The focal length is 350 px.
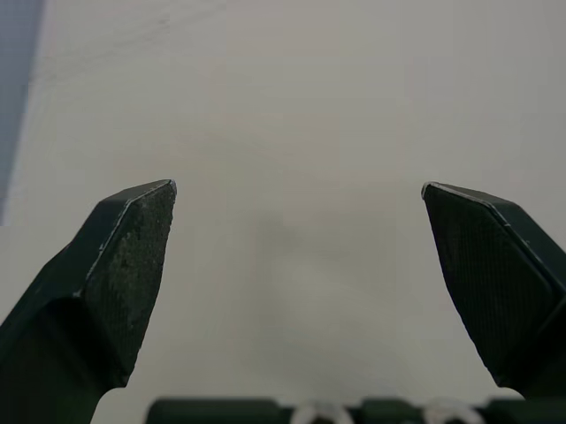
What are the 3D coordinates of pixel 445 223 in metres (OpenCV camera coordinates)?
(0.042, 0.003, 0.088)

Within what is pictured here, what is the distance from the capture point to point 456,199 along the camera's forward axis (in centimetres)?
8.2

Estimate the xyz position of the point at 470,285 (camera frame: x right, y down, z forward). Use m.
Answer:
(0.042, 0.016, 0.076)

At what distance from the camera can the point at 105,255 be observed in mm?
61

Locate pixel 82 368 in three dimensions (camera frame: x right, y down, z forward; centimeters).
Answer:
(-3.6, 2.8, 6.1)

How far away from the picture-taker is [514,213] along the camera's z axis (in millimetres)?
69

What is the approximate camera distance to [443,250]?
0.089 meters

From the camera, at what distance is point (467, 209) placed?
0.255ft

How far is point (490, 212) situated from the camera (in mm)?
70

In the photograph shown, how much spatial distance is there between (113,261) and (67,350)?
0.053ft

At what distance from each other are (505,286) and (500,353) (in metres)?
0.014

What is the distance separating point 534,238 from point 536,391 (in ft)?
0.090

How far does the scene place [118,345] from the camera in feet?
0.209

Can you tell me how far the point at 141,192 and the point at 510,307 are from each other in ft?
0.260

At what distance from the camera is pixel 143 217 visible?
0.076m

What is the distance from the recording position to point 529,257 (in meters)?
0.061

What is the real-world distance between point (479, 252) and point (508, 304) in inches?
0.48

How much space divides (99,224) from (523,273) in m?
0.078
